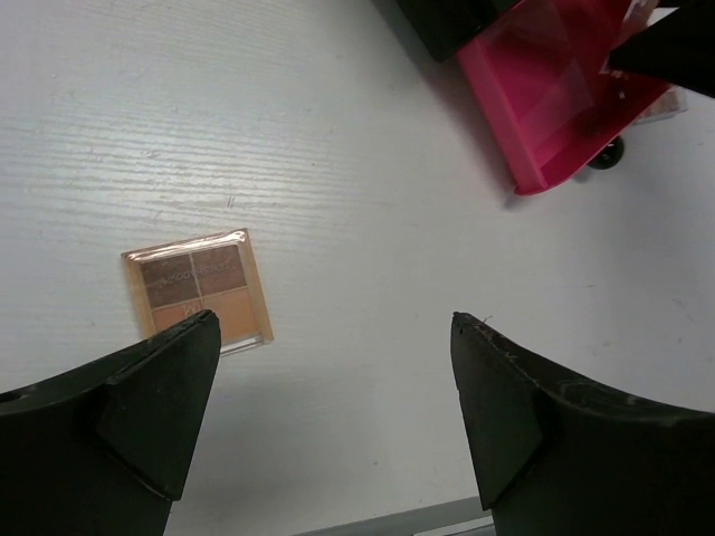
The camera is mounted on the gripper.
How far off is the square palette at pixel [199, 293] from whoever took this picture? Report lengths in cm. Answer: 24.4 cm
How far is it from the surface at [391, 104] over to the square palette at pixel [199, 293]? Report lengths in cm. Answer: 17.8 cm
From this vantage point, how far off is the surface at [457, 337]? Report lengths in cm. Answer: 13.8 cm
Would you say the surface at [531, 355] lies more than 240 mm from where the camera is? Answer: no
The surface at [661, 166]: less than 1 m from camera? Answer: yes
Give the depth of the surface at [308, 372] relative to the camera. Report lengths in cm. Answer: 27.2 cm
